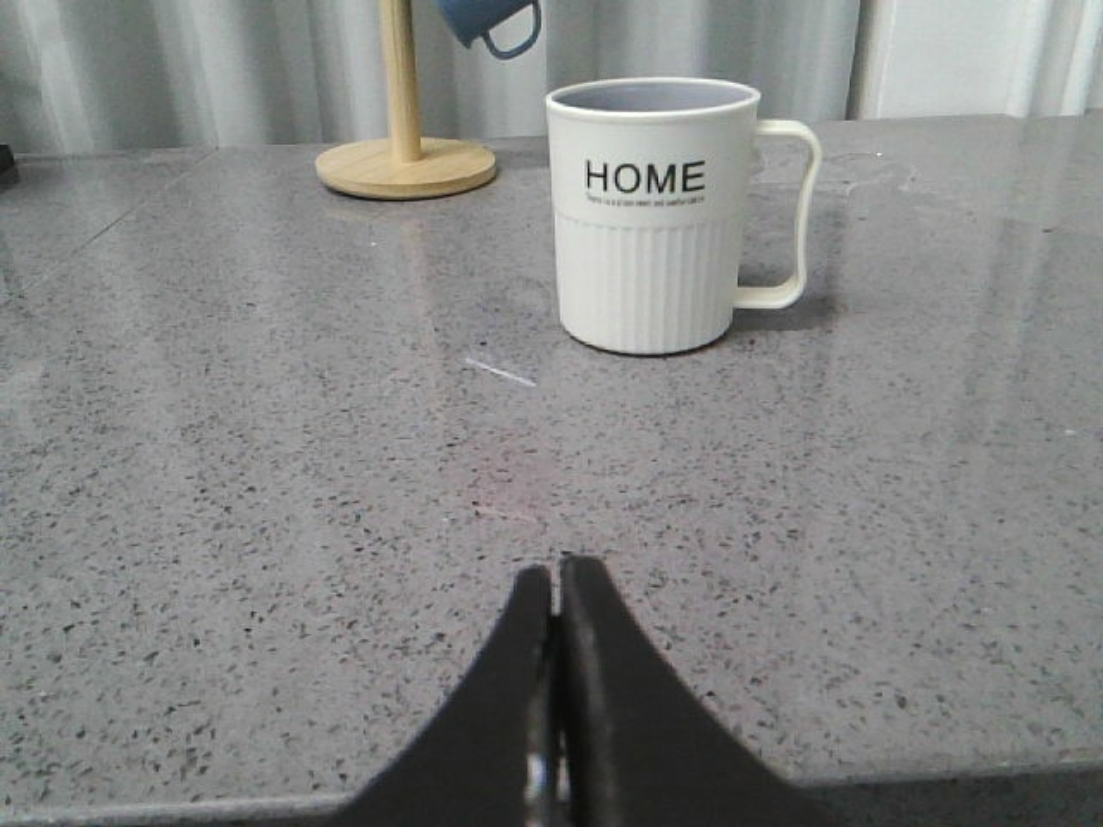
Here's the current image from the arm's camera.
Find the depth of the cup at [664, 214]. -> 0.318m
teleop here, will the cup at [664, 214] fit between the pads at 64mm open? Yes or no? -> No
